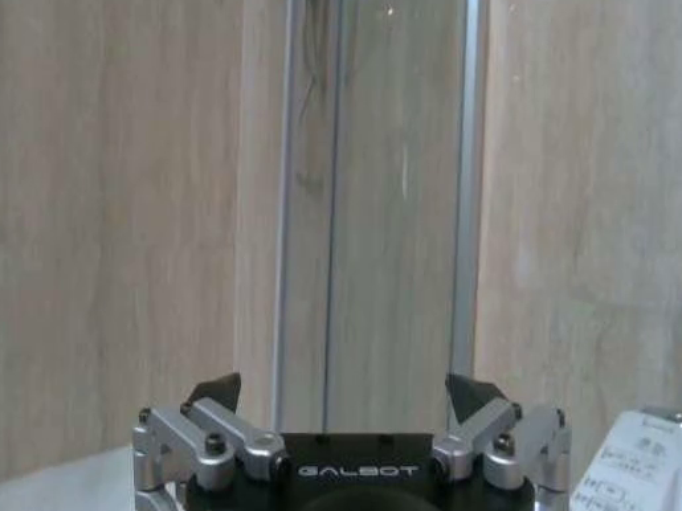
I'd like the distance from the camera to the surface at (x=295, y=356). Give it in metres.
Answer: 1.262 metres
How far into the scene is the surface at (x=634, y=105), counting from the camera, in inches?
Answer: 27.7 inches
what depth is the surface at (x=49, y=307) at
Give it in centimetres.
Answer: 110.4 centimetres
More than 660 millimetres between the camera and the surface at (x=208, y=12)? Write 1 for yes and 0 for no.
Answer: 1
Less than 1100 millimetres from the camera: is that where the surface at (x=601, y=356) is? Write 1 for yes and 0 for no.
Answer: 1
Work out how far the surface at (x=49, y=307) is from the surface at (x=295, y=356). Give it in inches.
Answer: 26.4 inches
